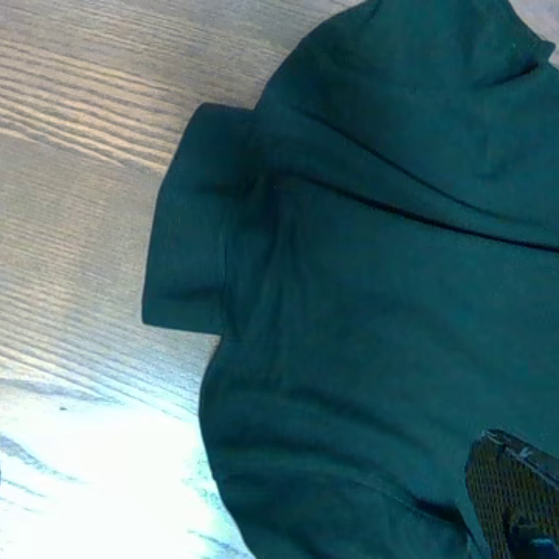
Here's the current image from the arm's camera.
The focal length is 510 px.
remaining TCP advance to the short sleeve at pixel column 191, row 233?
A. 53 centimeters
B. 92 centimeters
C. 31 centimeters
C
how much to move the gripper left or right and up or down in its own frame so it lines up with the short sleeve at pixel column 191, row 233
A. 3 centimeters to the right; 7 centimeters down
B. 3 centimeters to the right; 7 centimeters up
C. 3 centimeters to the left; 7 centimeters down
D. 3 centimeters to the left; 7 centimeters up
C
